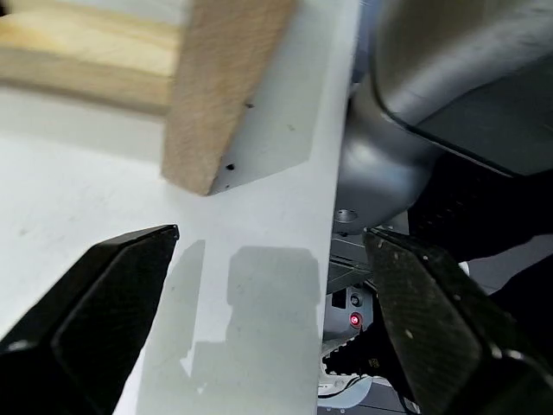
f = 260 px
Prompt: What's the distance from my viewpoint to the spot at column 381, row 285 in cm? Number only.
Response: 8.6

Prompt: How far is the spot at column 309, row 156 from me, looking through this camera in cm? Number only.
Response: 18.1

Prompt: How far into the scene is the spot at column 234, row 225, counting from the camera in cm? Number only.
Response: 14.4

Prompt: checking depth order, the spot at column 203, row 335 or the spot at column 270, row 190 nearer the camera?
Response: spot at column 203, row 335

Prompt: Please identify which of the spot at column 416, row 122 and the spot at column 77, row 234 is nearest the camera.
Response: spot at column 77, row 234

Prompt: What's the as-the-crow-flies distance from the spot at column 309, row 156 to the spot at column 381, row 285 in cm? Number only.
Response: 11.7

